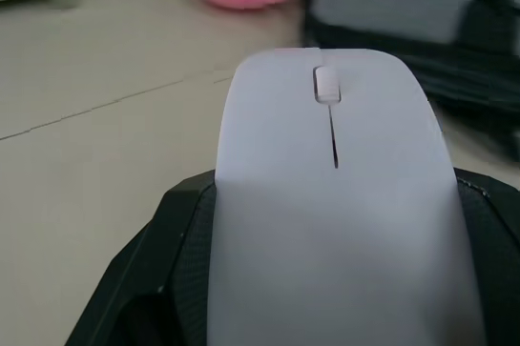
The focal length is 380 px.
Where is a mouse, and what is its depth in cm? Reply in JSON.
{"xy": [342, 273], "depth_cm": 7.4}
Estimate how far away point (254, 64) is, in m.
0.113
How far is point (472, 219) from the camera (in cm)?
7.8
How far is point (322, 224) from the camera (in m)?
0.079
